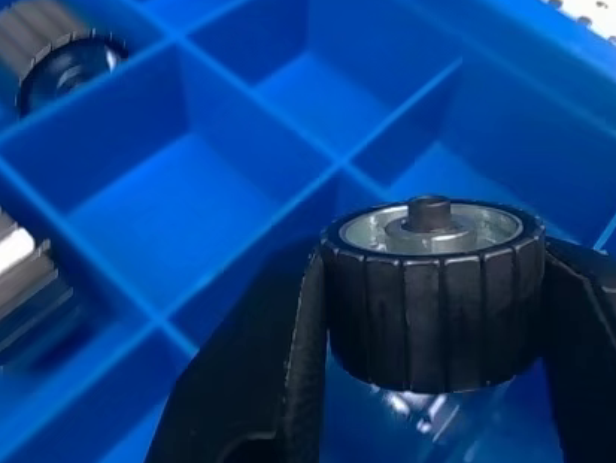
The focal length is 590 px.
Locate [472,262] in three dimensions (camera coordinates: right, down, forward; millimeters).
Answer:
(22, 4, 75)

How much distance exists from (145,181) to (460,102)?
0.090m

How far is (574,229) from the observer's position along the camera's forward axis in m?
0.155

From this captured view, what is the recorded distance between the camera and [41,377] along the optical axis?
0.138 meters

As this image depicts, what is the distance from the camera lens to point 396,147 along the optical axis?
150 millimetres

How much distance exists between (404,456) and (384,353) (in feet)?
0.200

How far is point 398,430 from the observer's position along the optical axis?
0.441 ft

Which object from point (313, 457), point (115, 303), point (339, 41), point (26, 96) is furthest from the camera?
point (339, 41)

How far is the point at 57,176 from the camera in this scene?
14.8 cm

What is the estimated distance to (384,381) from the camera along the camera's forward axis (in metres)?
0.084

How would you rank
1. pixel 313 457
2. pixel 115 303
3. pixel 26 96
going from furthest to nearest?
pixel 26 96, pixel 115 303, pixel 313 457

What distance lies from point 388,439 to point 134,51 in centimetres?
12.2

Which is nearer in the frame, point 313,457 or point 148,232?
point 313,457

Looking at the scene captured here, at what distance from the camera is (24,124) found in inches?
5.23

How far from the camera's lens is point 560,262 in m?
0.079

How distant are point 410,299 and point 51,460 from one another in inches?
3.00

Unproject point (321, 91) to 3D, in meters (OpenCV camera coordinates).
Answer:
(0.005, -0.045, 0.186)

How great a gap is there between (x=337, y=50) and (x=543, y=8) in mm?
67

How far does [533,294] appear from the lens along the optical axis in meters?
0.081

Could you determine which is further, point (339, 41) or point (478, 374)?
point (339, 41)

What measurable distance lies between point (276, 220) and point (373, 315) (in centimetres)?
4.9

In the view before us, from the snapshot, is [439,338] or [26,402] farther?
[26,402]

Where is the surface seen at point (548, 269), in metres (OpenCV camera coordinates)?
(0.035, 0.006, 0.082)
